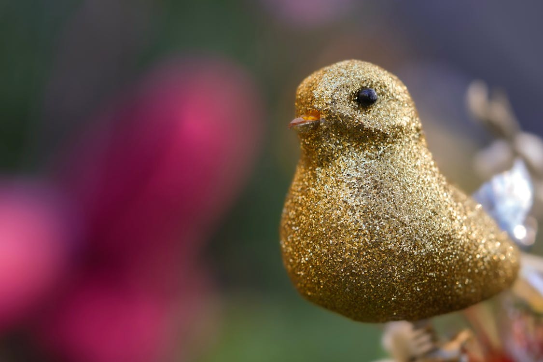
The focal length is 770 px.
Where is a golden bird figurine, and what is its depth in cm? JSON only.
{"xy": [382, 208], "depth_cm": 10.1}
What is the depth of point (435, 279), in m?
0.101
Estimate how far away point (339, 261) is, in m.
0.101
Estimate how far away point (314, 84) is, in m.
0.103
